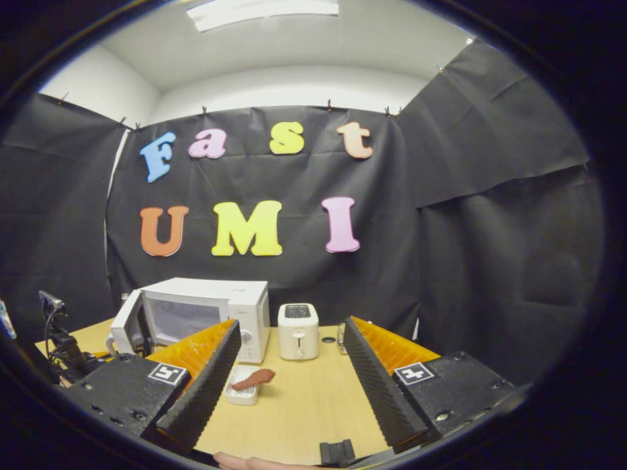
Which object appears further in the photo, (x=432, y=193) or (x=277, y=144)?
(x=277, y=144)

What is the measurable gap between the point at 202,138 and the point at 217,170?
28.0cm

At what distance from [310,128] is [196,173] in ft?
2.374

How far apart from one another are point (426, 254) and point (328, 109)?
44.50 inches

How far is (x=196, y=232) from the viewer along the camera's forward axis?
0.941m

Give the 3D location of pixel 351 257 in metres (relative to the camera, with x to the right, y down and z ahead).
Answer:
(0.190, 0.124, 1.011)

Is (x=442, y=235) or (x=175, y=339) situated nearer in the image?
(x=175, y=339)

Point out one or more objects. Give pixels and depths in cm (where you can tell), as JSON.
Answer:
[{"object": "wooden table", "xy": [296, 405]}, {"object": "microwave oven", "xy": [205, 313]}, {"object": "food", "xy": [254, 379], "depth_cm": 35.4}]

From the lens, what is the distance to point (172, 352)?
0.075 m

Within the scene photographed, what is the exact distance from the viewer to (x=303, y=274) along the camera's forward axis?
3.231ft

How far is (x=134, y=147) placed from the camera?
0.793m

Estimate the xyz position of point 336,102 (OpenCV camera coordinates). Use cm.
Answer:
(20.2, -105.4, 119.4)

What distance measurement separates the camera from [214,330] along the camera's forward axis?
0.374 ft

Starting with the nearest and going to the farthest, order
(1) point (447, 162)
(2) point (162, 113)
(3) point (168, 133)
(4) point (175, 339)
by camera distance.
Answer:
1. (4) point (175, 339)
2. (1) point (447, 162)
3. (3) point (168, 133)
4. (2) point (162, 113)

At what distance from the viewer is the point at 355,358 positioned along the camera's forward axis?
0.363 ft

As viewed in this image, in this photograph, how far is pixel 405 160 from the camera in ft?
3.546

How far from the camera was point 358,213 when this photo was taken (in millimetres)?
1026

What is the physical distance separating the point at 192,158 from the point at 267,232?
2.128 feet
